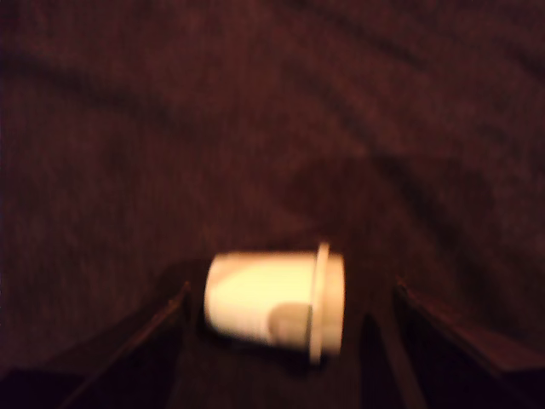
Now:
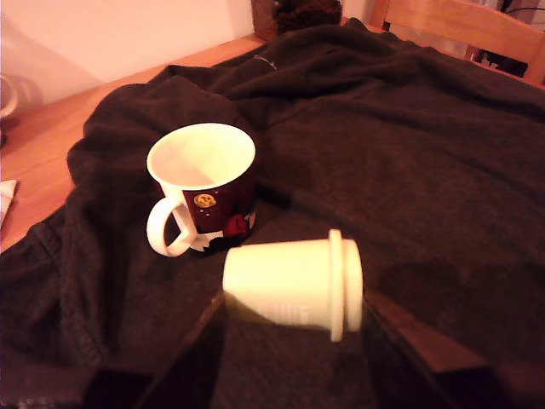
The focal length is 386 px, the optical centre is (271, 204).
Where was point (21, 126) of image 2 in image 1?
out of view
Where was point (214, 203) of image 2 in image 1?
out of view
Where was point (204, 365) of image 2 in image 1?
on the gripper
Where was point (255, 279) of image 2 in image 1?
moved
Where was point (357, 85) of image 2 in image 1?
out of view
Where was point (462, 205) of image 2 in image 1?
[253, 40]
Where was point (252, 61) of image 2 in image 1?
out of view
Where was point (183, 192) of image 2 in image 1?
out of view
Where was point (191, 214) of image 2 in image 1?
out of view
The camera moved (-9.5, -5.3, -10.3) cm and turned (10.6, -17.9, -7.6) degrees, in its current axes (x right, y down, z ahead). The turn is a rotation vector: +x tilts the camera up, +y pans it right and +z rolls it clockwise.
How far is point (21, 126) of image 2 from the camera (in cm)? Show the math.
Same point in image 1: out of view, so can't triangulate
Depth by eye ≈ 48.6 cm
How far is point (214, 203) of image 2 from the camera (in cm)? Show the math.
Same point in image 1: out of view, so can't triangulate
Depth by eye ≈ 27.8 cm
